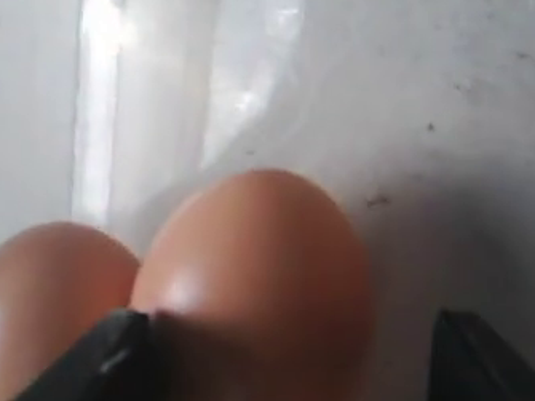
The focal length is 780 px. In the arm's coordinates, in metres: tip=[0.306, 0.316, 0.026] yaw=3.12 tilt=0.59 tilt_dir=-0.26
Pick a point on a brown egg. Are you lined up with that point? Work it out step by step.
Brown egg: pixel (58, 277)
Spot straight below the gripper: (296, 365)
Offset right in the picture ≈ -0.047 m
Offset up in the picture ≈ 0.005 m
Picture right, in the arm's axes = (cos(yaw), sin(yaw)) = (cos(3.12), sin(3.12)) = (-1.000, 0.022)
Picture up, in the arm's axes = (-sin(yaw), cos(yaw)) = (-0.022, -1.000)
Move = offset right · picture right + offset up · picture up = -0.047 · (-1.000, 0.022) + 0.005 · (-0.022, -1.000) = (0.047, -0.006) m
Target = tip + move = (0.306, 0.316) + (0.047, -0.006) = (0.353, 0.310) m
Length of the move = √(0.047² + (-0.006)²) = 0.047 m
Lined up (within 0.02 m)? 0.047 ≥ 0.02, so no
